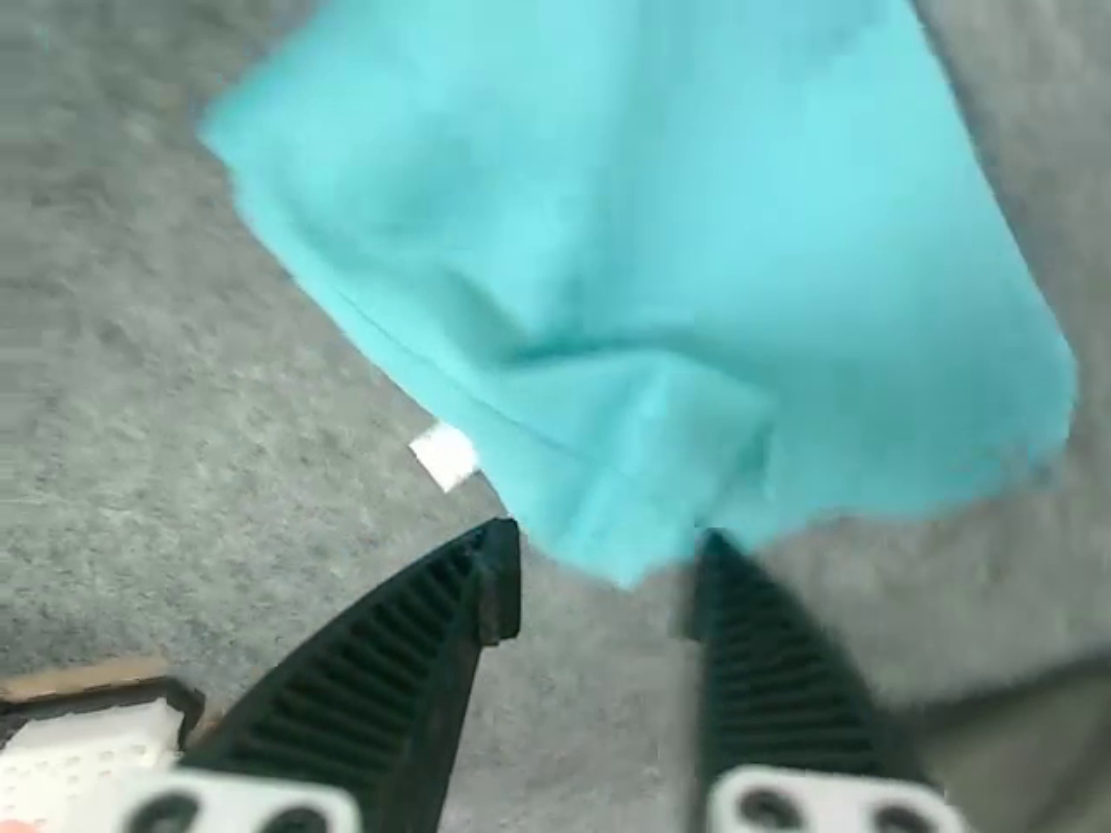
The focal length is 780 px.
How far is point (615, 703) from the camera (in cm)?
26.3
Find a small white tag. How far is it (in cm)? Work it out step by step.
Pixel: (445, 452)
Opposite edges: (429, 430), (464, 478)
Span in the image = sqrt((464 - 429)**2 + (478 - 430)**2) = 59 px
Actual span ~ 1.7 cm
Distance = focal length * actual span / span in the image = 780 * 1.7 / 59 = 22.5 cm
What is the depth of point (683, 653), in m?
0.255
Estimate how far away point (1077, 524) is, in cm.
23.7
